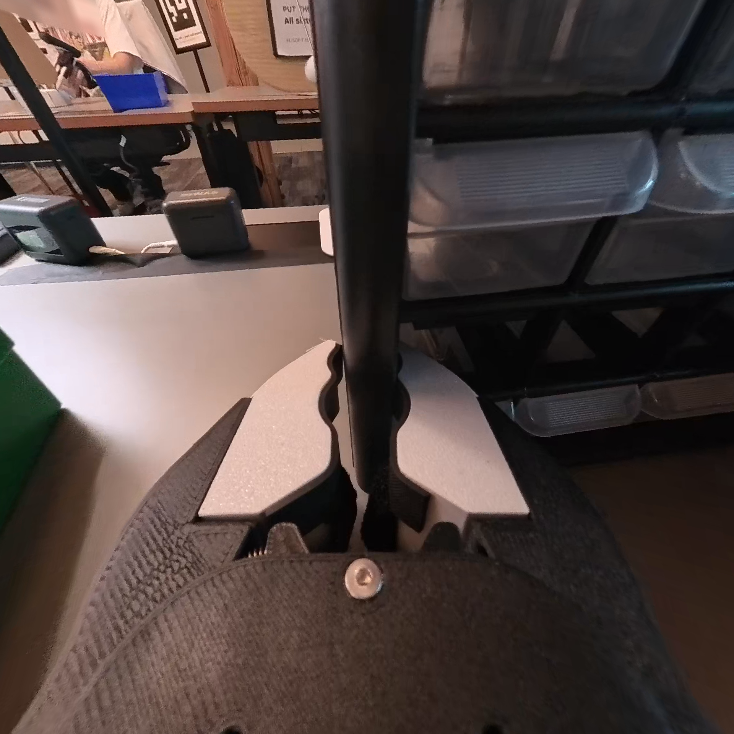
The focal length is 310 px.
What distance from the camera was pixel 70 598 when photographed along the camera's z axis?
135mm

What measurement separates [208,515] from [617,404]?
163mm

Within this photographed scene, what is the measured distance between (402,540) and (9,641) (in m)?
0.167

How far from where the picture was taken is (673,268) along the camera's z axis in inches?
3.75

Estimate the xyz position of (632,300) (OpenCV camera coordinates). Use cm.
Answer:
(8.6, -2.1, 10.0)

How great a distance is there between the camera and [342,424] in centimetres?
19.8

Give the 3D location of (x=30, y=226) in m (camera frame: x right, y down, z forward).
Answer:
(-0.353, -0.148, 0.323)

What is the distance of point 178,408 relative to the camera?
0.685 feet

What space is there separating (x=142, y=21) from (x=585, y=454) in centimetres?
281.2

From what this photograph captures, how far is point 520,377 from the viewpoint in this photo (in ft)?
0.413

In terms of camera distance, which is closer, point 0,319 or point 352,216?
point 352,216

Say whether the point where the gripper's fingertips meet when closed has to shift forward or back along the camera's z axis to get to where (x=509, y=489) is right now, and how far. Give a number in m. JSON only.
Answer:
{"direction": "back", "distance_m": 0.076}

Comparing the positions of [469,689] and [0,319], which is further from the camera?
[0,319]

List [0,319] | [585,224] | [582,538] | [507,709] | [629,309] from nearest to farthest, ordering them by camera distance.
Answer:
1. [507,709]
2. [582,538]
3. [585,224]
4. [629,309]
5. [0,319]

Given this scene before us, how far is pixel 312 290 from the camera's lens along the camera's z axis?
0.311 meters

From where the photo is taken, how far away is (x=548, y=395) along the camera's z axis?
5.17 inches

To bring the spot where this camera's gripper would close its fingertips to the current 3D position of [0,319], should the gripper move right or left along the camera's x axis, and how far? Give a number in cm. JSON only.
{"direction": "left", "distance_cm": 33.3}

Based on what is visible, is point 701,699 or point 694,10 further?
point 701,699

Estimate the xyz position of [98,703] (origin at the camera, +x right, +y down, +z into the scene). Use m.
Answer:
(-0.033, 0.042, 0.038)

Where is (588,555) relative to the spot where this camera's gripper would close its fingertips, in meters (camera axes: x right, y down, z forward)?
(0.041, 0.044, -0.088)

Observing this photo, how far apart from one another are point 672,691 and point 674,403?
0.143m

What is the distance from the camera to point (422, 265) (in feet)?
0.273

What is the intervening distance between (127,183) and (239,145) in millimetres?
925

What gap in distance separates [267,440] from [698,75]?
0.120 metres

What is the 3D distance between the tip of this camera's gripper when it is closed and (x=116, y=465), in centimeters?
16.4

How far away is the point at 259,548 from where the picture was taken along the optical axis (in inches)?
2.48

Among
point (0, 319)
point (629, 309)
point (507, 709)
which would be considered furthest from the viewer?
point (0, 319)
